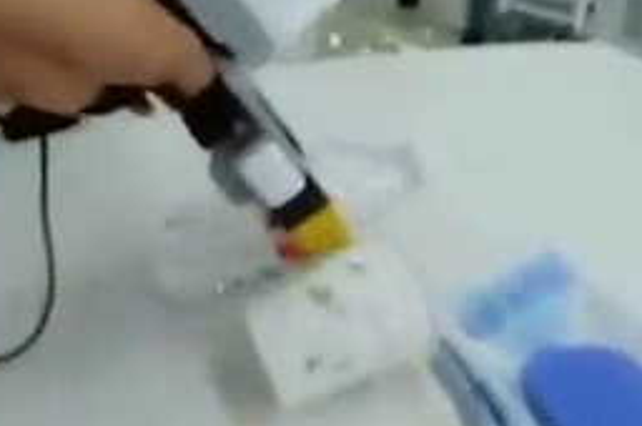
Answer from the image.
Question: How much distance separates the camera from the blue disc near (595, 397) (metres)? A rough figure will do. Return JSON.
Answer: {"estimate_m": 0.23}

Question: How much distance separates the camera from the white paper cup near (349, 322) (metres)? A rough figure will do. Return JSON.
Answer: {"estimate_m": 0.24}

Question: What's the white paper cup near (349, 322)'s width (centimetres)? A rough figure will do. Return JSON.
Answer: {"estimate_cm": 6}

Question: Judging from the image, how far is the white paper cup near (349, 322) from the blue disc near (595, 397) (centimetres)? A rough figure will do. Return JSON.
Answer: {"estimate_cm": 14}

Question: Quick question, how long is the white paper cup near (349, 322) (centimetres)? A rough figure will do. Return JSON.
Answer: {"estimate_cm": 8}

